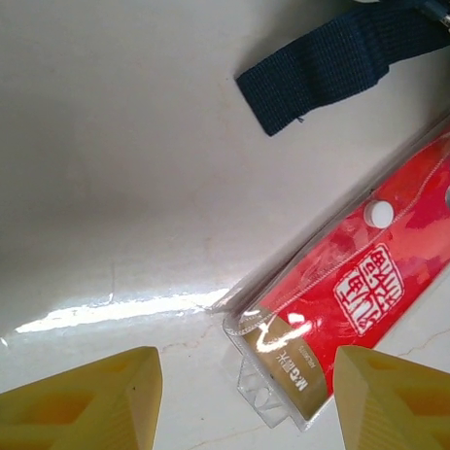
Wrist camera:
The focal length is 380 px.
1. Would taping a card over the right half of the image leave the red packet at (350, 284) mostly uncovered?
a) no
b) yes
a
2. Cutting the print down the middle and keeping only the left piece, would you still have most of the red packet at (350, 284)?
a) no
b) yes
a
